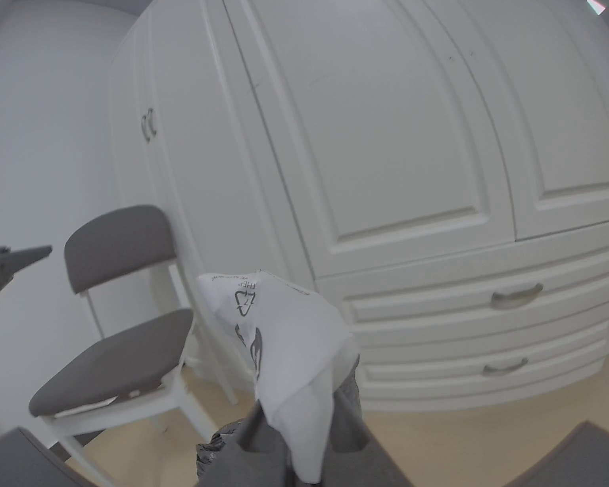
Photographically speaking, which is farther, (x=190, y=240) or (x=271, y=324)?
(x=190, y=240)

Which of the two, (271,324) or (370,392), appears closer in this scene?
(271,324)

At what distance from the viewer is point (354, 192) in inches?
14.31

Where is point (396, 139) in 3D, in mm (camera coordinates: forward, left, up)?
(316, -154, 178)

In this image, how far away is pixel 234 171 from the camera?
449mm

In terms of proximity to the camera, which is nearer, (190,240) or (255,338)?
(255,338)

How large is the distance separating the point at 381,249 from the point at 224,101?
48.0cm

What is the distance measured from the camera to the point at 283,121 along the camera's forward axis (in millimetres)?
380

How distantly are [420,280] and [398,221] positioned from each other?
0.377ft

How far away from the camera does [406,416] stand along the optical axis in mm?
413

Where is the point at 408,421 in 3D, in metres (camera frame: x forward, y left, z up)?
(0.395, -0.287, -0.466)

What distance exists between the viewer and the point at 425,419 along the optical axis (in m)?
0.380

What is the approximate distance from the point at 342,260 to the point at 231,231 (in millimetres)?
278

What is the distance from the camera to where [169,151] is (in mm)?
522

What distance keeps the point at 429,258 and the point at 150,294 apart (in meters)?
1.030

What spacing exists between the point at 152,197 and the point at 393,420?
1024 millimetres

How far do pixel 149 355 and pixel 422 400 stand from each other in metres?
0.633

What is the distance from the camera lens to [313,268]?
0.428 meters

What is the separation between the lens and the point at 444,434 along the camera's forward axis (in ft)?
1.038

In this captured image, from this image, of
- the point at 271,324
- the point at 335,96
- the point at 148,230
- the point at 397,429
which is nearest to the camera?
the point at 271,324

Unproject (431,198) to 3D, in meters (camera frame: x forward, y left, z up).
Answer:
(0.315, -0.213, 0.079)

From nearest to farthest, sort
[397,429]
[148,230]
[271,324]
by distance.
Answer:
[271,324] < [397,429] < [148,230]

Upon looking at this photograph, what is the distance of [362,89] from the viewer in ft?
1.032
